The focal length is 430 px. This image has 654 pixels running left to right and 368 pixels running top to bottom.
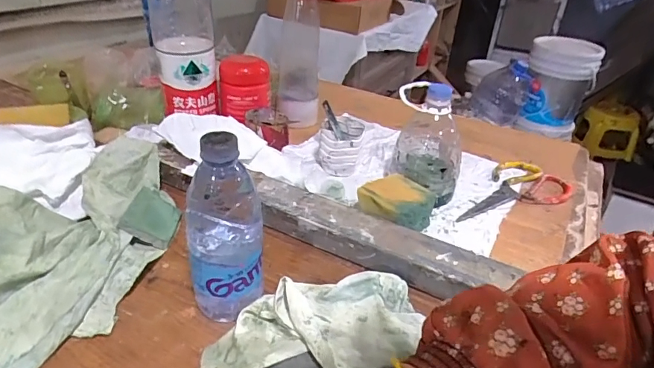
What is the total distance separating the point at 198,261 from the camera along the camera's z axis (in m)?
0.392

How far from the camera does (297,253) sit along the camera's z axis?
0.533 metres

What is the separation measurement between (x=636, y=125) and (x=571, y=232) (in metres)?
2.246

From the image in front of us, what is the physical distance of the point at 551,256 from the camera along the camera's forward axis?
0.554 m

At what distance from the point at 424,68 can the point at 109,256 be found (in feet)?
7.313

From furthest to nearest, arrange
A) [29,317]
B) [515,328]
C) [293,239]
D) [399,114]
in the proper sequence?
[399,114] > [293,239] > [29,317] > [515,328]

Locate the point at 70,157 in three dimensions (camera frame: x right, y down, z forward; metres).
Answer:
(-0.334, -0.034, 0.564)

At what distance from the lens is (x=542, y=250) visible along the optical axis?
56.4cm

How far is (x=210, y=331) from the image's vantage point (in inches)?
16.86

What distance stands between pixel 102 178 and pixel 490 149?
2.128 ft

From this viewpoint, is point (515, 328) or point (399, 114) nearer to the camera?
point (515, 328)

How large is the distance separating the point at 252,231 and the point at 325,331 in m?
0.113

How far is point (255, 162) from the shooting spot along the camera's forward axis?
0.623 metres

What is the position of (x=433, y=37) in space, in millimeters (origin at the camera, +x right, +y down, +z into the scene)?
(549, -752, 2224)

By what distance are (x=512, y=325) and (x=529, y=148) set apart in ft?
2.201

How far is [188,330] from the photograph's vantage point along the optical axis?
43.0 centimetres

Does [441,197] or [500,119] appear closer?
[441,197]

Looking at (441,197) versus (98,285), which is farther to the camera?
(441,197)

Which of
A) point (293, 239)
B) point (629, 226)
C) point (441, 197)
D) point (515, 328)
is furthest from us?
point (629, 226)

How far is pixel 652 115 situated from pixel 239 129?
8.431 ft

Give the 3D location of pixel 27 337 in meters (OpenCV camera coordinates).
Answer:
(-0.264, 0.136, 0.383)

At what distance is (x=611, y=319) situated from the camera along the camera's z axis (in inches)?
9.71

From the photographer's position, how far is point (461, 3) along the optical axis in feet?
7.121
